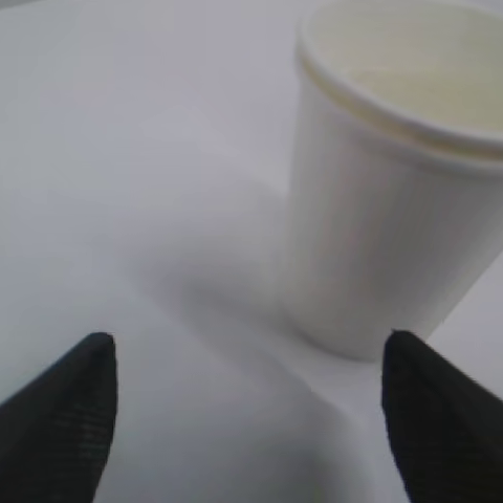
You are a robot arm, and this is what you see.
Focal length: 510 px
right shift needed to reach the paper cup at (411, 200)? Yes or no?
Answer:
yes
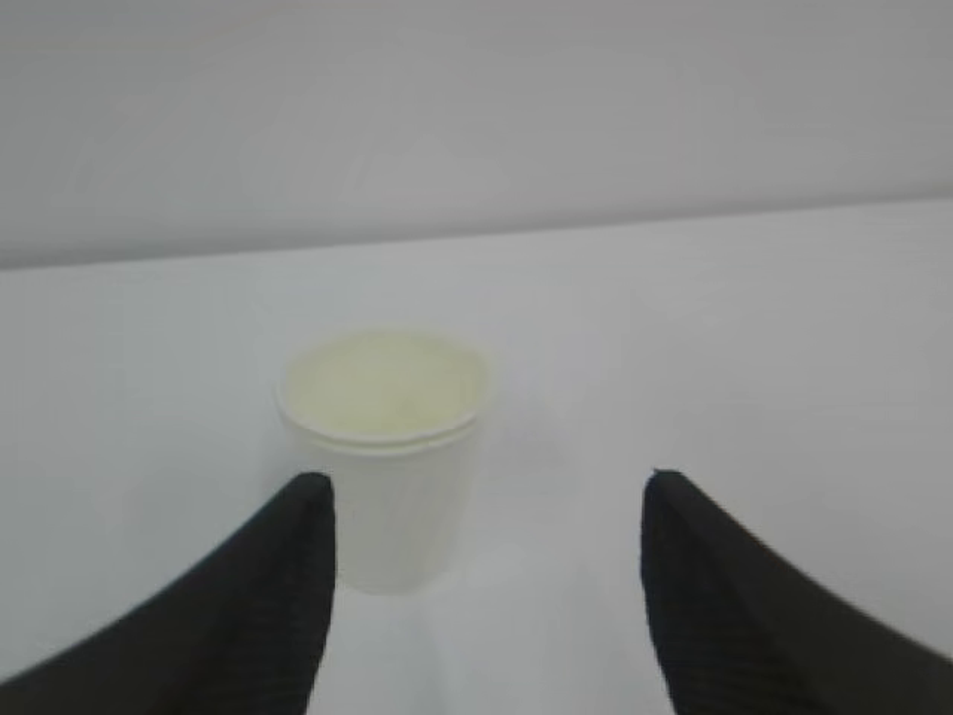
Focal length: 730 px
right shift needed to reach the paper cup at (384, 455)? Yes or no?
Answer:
no
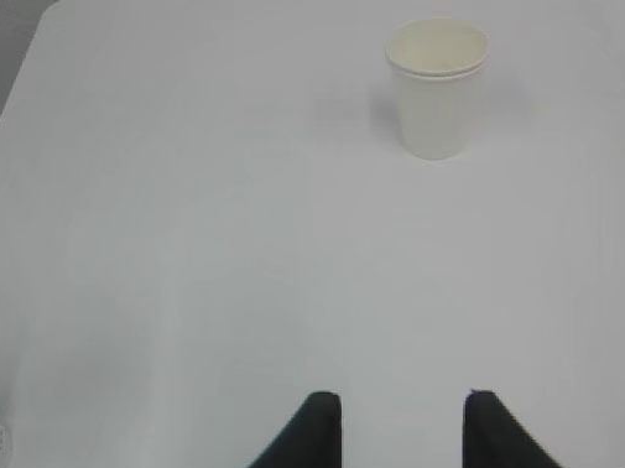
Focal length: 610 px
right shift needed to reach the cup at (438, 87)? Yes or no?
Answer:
yes
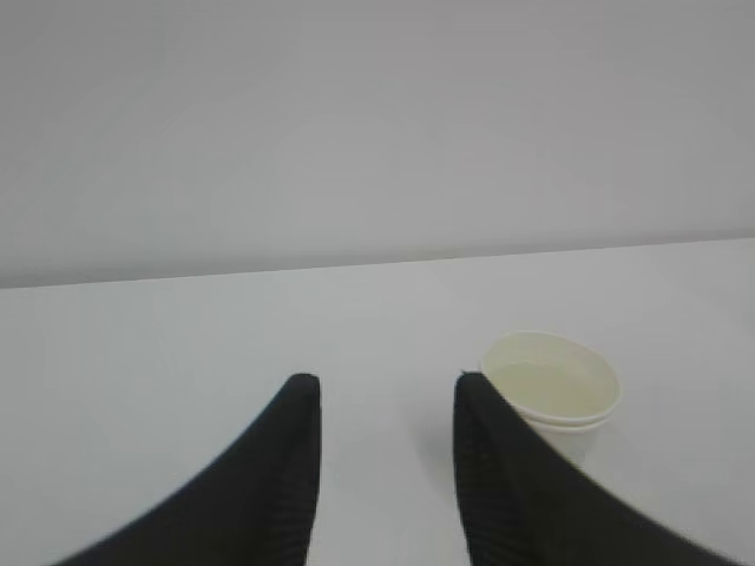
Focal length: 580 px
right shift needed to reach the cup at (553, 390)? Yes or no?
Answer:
yes
